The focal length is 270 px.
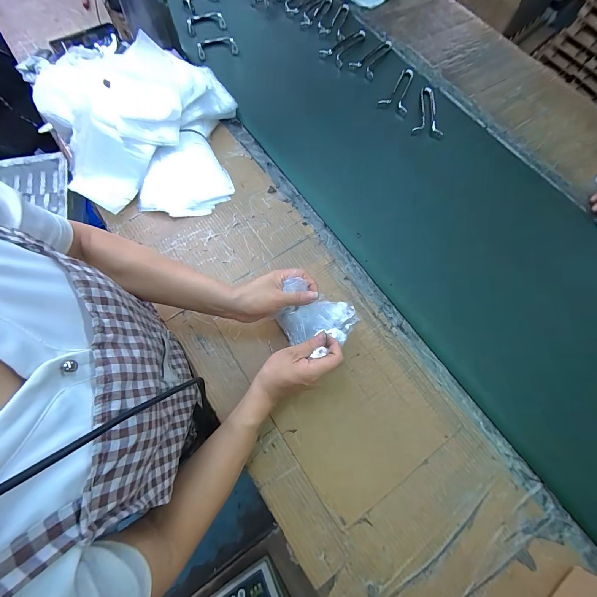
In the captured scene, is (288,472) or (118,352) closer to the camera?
(118,352)

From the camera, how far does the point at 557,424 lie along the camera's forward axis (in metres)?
0.537

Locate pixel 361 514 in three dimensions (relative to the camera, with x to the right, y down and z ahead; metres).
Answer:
(0.090, 0.311, 0.395)

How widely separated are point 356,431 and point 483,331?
16.34 inches

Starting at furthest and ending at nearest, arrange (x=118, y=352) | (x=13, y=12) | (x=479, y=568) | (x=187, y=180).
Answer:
(x=13, y=12) → (x=187, y=180) → (x=479, y=568) → (x=118, y=352)

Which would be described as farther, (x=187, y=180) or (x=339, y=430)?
(x=187, y=180)

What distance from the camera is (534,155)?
2.108ft

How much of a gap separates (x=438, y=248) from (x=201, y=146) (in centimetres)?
57.3

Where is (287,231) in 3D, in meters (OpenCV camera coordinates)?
(-0.022, -0.133, 0.549)

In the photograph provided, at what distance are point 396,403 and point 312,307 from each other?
0.207m

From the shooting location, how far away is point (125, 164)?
51.9cm

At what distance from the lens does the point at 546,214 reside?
61.5 centimetres

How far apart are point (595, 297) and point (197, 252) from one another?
2.621 ft

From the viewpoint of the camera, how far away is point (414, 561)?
378 millimetres

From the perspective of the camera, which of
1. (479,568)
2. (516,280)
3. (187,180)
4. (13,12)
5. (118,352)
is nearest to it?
(118,352)

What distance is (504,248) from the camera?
62.9 cm

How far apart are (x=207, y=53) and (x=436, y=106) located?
613mm

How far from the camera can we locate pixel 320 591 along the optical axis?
363mm

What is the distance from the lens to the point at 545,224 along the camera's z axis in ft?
2.012

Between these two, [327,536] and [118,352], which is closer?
[118,352]

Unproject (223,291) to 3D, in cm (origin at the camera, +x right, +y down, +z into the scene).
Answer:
(-10.5, -1.0, 38.6)

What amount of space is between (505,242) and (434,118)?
13.41 inches

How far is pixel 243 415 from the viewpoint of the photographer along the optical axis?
0.368 meters
